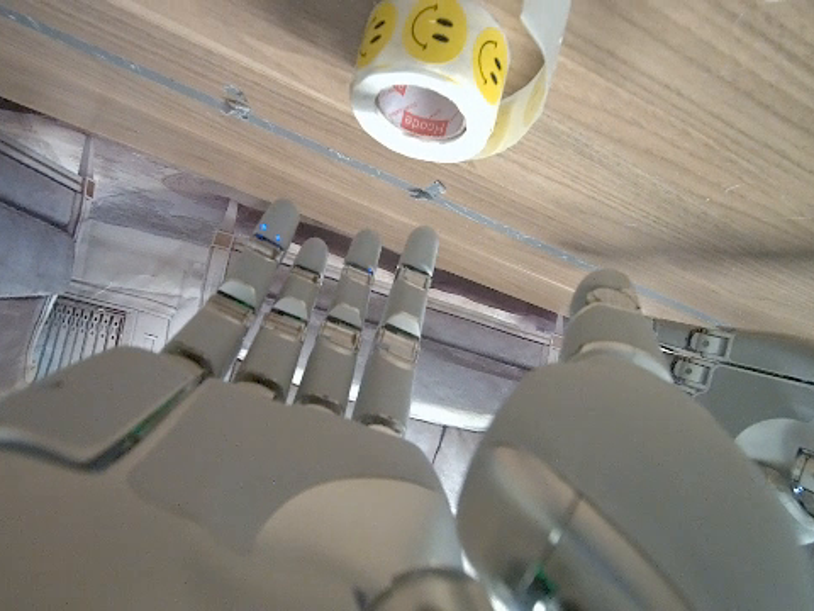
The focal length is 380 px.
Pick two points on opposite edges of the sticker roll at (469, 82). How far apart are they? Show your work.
Real size ≈ 8.6 cm
Opposite edges: (353, 82), (551, 82)
Apparent size = 551 − 353 = 198 px
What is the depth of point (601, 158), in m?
0.212
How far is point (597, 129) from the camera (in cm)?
19.1
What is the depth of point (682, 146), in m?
0.183
